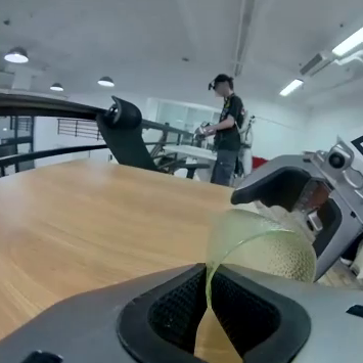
the surface at (209,72) z distance from camera (meters):
4.20
the surface at (304,172) z-depth (meters):
0.14
estimated 3D distance, the surface at (209,72) to the surface at (307,100) (meters):
3.32
lens-to-surface at (290,118) distance (meters):
4.25
camera-to-surface at (307,100) distance (meters):
3.79
